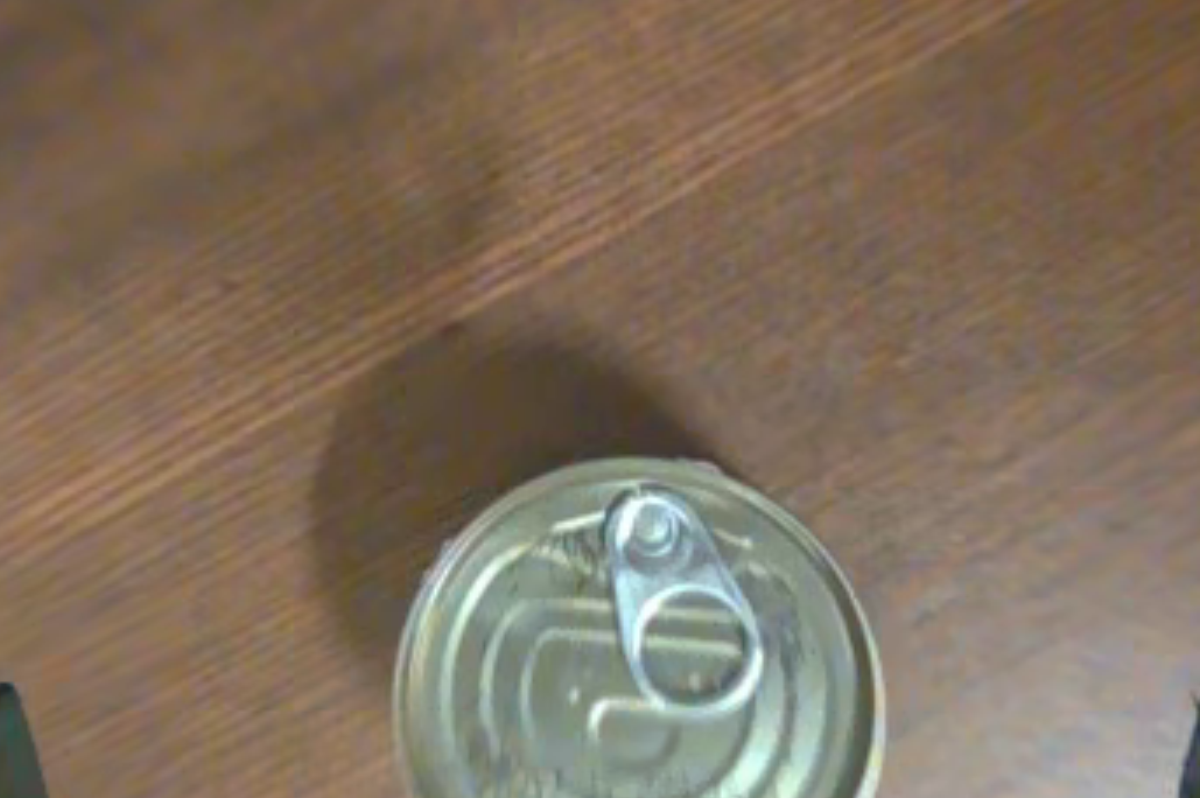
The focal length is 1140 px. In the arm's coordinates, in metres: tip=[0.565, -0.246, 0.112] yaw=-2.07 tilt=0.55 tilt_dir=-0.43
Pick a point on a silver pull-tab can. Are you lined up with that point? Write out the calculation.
Silver pull-tab can: at (641, 698)
Spot straight below the gripper: (643, 604)
Offset right in the picture ≈ -0.001 m
Offset up in the picture ≈ -0.015 m
Picture right, in the arm's axes = (cos(yaw), sin(yaw)) = (cos(-2.07), sin(-2.07)) = (-0.479, -0.878)
Picture up, in the arm's axes = (-sin(yaw), cos(yaw)) = (0.878, -0.479)
Move = offset right × picture right + offset up × picture up = -0.001 × (-0.479, -0.878) + (-0.015) × (0.878, -0.479) = (-0.013, 0.008) m
Target = tip + move = (0.565, -0.246) + (-0.013, 0.008) = (0.552, -0.238) m
Distance to move = √((-0.013)² + 0.008²) = 0.015 m
Lined up (within 0.02 m)? 0.015 < 0.02, so yes
